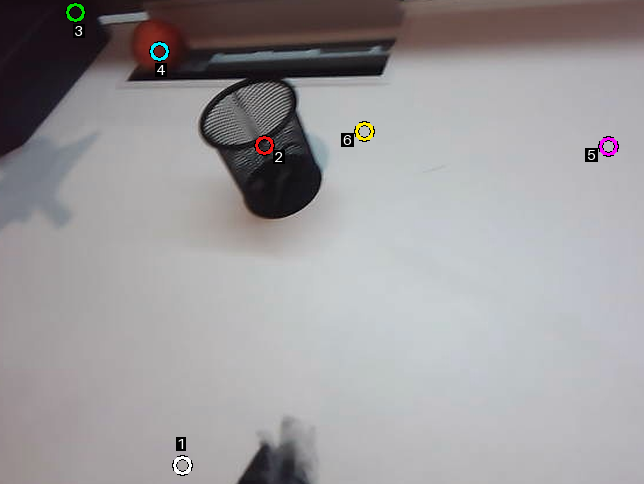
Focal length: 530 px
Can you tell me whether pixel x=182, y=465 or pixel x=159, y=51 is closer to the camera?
Pixel x=182, y=465
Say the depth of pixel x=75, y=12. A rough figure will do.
77 centimeters
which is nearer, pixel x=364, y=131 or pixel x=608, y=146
Pixel x=608, y=146
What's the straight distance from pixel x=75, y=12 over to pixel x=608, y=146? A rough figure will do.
72 centimeters
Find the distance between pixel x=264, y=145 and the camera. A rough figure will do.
44 centimeters
